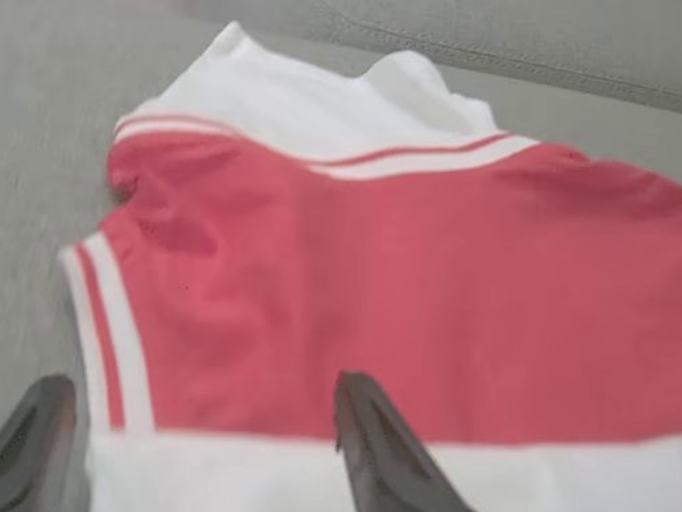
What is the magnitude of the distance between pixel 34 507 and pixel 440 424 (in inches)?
4.28

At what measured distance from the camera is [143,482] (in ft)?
0.396

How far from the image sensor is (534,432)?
0.562ft

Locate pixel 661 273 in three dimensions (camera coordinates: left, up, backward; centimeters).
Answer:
(-10.2, -0.7, -24.0)

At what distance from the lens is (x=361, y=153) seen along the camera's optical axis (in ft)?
0.783

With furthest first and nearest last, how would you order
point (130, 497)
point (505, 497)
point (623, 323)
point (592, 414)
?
1. point (623, 323)
2. point (592, 414)
3. point (505, 497)
4. point (130, 497)

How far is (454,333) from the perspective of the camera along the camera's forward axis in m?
0.188

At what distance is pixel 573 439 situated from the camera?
0.572 feet

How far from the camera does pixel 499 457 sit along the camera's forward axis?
15.6 cm

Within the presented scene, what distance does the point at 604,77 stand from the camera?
2.015 feet

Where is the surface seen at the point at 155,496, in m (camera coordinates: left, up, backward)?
(0.035, -0.046, -0.120)

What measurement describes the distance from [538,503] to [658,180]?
162mm

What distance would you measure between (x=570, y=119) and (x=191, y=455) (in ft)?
0.936

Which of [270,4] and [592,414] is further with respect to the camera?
[270,4]

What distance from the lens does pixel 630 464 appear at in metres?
0.158

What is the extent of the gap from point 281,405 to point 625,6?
662 mm

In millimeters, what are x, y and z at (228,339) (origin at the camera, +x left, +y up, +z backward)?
(26, -19, -152)

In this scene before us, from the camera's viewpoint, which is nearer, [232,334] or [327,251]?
[232,334]

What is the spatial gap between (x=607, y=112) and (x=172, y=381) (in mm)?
309

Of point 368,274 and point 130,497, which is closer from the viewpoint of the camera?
point 130,497

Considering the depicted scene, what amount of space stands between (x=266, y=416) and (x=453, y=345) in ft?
0.205

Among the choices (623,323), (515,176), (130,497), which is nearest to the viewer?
(130,497)

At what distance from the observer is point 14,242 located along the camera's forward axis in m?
0.164
